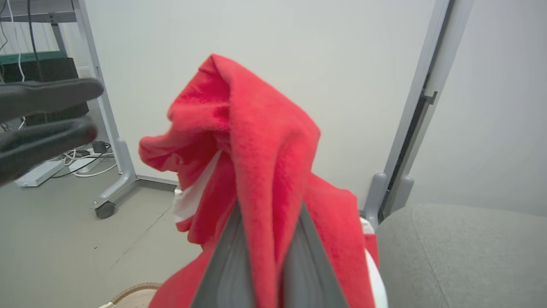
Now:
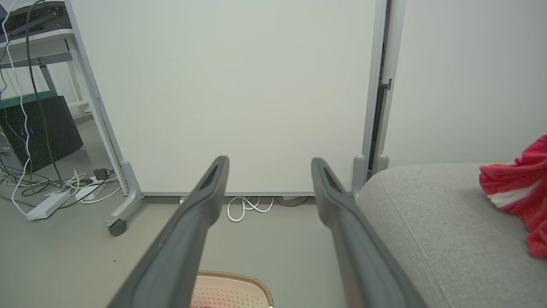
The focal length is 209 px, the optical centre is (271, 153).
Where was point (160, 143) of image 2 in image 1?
[160, 126]
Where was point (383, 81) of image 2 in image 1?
[427, 92]
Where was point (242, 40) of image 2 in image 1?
[265, 20]
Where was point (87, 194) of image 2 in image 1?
[82, 166]
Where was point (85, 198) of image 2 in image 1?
[79, 170]
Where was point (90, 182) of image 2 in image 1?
[87, 154]
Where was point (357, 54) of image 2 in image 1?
[401, 55]
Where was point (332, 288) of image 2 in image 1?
out of view
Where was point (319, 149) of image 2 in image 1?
[336, 159]
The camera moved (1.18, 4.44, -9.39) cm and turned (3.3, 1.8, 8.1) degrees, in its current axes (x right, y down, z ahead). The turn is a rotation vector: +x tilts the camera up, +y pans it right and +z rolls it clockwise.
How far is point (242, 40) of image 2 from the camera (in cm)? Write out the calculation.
Same point in image 1: (265, 20)
Lens distortion: small
Corrected for the turn = (265, 20) rotated by (-3.3, -1.8, -8.1) degrees = (241, 38)
Parallax in y = 38 - 40 = -2 px, too small to triangulate
Depth ~ 63.5 cm
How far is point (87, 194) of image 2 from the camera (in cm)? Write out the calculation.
Same point in image 1: (82, 166)
Lens distortion: too large to triangulate
Depth ~ 106.5 cm
